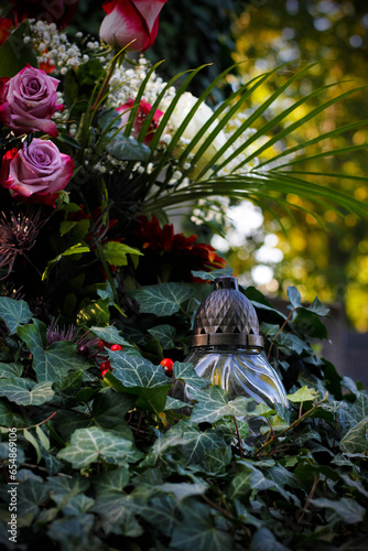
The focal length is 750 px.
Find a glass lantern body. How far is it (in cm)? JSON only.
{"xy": [238, 373], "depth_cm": 74.3}
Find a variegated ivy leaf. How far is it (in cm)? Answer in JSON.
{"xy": [97, 447], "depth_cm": 58.8}
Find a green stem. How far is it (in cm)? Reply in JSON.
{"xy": [292, 424], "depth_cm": 66.5}
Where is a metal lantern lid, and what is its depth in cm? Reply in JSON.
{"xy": [226, 319], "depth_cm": 74.6}
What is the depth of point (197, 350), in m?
0.773
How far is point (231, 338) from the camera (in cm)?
74.3
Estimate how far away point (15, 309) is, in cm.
74.0
